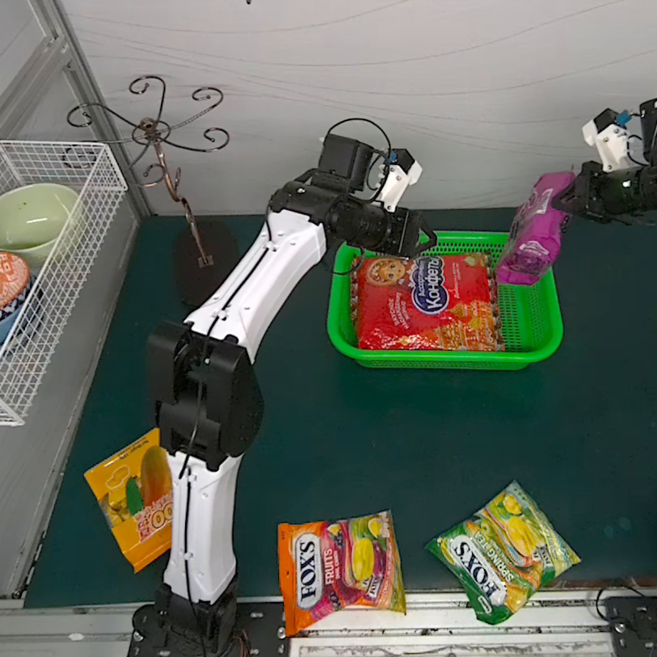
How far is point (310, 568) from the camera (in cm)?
78.2
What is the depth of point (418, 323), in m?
0.953
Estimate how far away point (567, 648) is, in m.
0.741
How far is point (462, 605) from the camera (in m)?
0.784
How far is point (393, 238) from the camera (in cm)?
80.4
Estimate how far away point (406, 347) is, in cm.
93.5
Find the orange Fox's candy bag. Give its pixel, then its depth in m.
(328, 567), 0.780 m
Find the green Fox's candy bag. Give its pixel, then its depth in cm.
(503, 552), 78.9 cm
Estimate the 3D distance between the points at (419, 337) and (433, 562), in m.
0.321
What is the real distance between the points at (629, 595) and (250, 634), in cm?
49.1
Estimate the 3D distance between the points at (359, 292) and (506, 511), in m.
0.417
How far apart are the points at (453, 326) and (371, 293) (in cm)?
14.8
